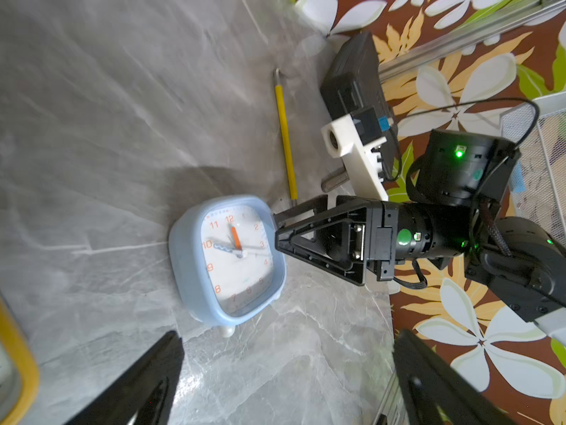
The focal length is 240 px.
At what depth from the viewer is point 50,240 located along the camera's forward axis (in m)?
0.14

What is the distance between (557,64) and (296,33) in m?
0.53

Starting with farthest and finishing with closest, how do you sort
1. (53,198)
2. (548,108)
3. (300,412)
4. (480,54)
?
(480,54) → (548,108) → (300,412) → (53,198)

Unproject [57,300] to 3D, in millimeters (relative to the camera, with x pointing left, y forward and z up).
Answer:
(129, 139, -47)

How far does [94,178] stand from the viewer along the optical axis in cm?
15.7

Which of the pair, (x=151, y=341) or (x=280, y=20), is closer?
(x=151, y=341)

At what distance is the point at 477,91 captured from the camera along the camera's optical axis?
1.766ft

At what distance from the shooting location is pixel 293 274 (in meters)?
0.31

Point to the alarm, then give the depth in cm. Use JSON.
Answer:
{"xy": [231, 257], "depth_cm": 19.1}

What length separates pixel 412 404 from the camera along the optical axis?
83 millimetres

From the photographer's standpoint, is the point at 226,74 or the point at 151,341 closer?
the point at 151,341

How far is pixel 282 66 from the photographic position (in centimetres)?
33.2

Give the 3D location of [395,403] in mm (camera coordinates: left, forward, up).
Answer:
(-270, 567, -426)

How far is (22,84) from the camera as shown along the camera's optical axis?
0.441 feet

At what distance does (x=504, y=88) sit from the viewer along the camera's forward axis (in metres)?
0.51

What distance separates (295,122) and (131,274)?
0.892 feet

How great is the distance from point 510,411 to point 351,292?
18.98 inches

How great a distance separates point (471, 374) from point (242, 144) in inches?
28.93
